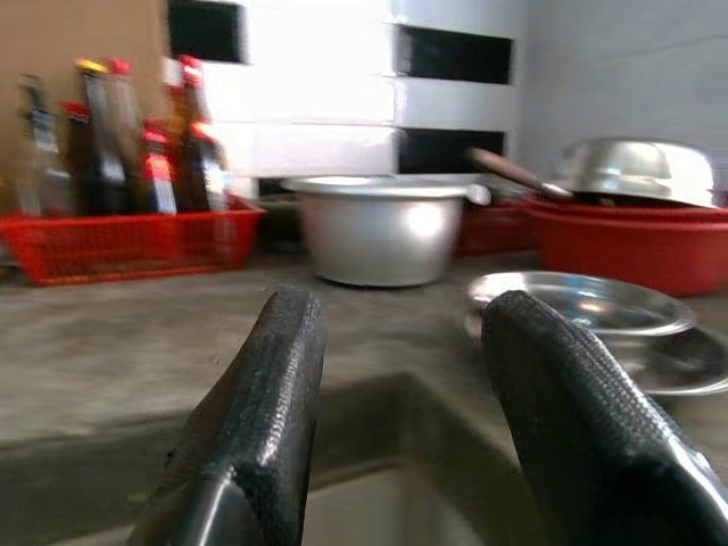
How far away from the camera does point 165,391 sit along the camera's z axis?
0.316 m

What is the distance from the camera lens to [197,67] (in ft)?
1.978

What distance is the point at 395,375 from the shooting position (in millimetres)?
352

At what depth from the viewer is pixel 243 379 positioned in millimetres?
66

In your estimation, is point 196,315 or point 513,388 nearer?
point 513,388

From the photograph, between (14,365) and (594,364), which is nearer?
(594,364)

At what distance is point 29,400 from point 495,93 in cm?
96.1

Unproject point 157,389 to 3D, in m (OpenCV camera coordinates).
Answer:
(-0.144, 0.085, 0.318)

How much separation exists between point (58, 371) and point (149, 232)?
263mm

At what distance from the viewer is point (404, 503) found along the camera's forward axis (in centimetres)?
38.6

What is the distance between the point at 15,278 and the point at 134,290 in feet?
0.612

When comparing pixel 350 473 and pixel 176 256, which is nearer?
pixel 350 473

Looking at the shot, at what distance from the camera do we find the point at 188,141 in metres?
0.608

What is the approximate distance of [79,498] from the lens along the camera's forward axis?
0.277 meters

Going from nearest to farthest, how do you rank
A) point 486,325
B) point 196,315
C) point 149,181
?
point 486,325 < point 196,315 < point 149,181

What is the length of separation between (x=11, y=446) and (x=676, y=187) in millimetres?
641

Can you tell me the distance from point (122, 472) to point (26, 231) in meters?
0.368

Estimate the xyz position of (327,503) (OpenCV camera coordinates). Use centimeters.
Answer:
(-3.0, 18.3, 35.6)

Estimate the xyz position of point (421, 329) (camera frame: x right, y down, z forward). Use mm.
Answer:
(52, 58, 433)

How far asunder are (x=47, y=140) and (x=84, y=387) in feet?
1.237

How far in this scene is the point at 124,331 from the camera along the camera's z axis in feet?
1.382

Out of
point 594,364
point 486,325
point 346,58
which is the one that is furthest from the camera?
point 346,58

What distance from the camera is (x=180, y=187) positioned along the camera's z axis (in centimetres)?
61.4
